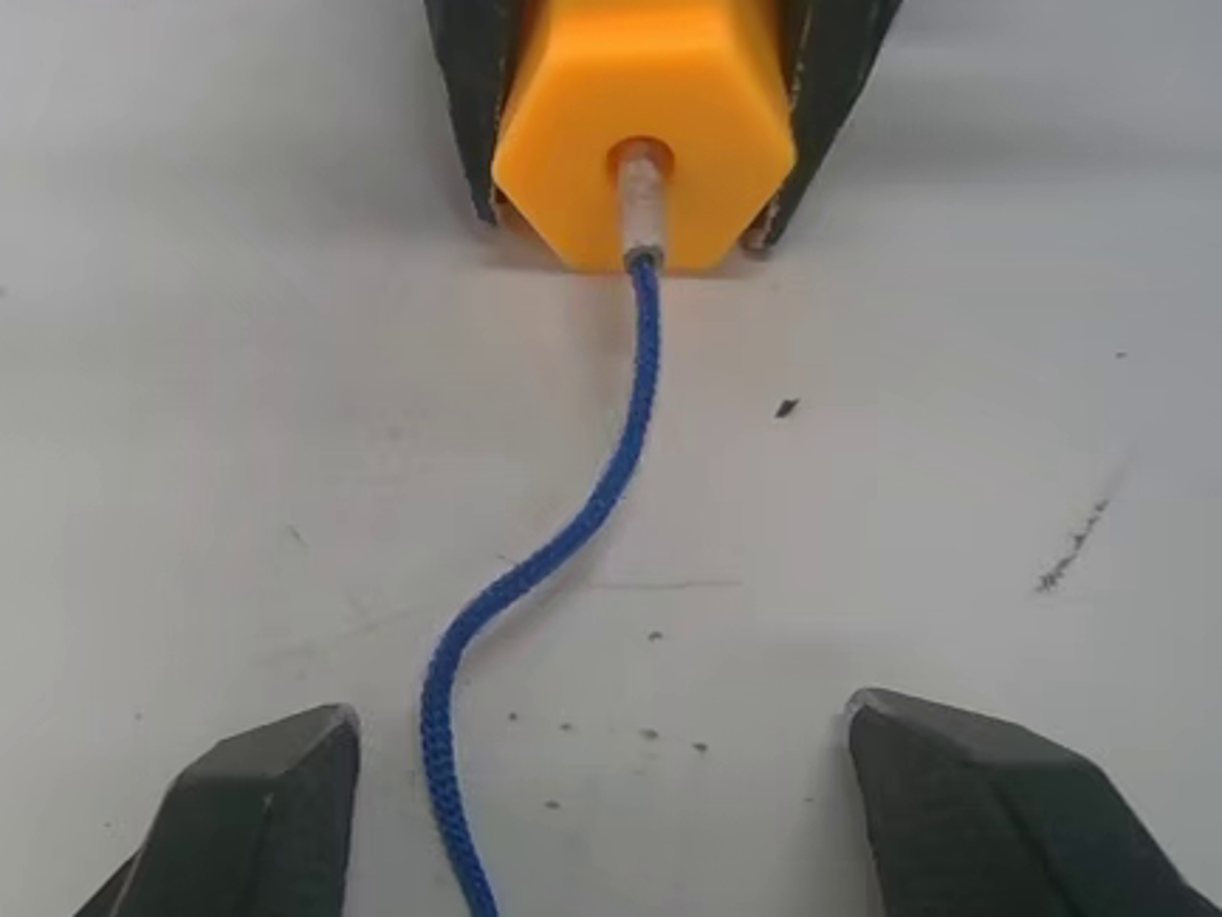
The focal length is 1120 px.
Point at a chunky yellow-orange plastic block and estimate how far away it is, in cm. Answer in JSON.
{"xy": [647, 49], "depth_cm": 10.5}
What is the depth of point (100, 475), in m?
0.118
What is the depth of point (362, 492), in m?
0.116
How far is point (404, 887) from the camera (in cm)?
9.7
